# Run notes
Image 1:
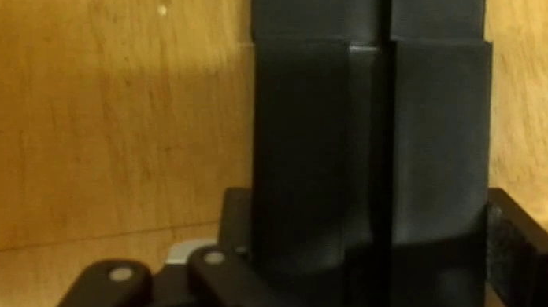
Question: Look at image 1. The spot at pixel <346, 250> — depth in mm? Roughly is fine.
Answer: 150

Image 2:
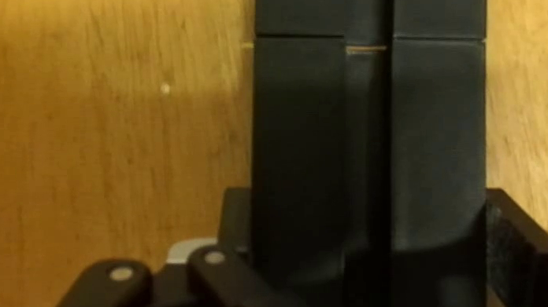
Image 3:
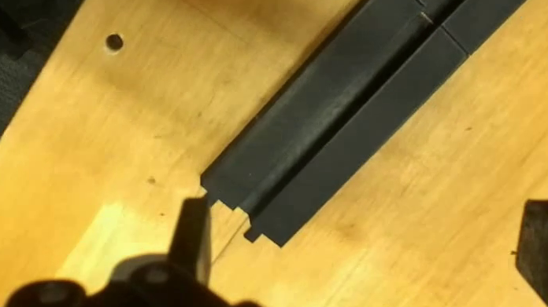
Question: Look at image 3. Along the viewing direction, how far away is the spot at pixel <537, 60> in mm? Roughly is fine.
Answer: 335

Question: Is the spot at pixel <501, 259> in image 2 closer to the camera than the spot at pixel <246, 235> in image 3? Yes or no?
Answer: Yes.

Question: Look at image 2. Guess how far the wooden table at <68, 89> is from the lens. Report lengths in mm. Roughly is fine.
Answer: 171

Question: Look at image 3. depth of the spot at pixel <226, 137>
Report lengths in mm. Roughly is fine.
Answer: 330

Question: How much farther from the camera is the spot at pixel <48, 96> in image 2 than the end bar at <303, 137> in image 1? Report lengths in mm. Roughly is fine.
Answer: 31

